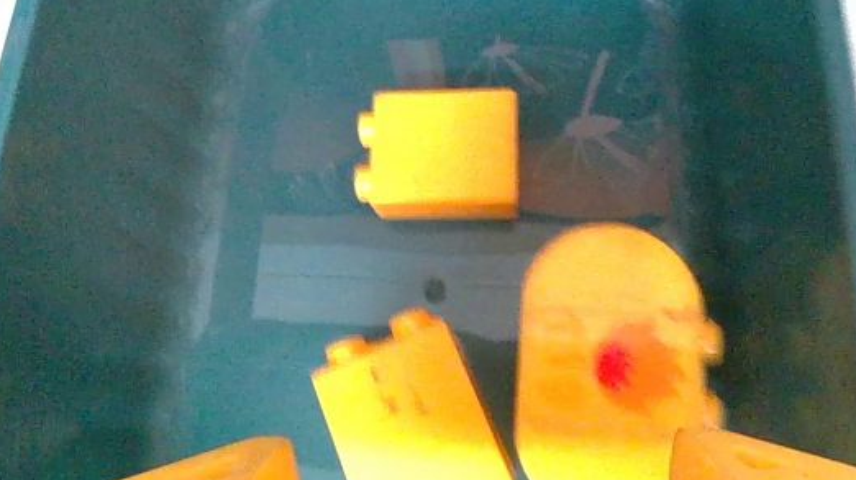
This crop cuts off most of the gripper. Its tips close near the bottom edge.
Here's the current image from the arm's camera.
Gripper needs to face the yellow brick at <443, 148>. What's the shift across and up/down, in cm?
=> 0.8 left / 1.6 up
How far in front of the tool tip does the yellow brick at <443, 148> sit along the tool axis, ignoring sideways offset, in cm? Just the number.
=> 9.3
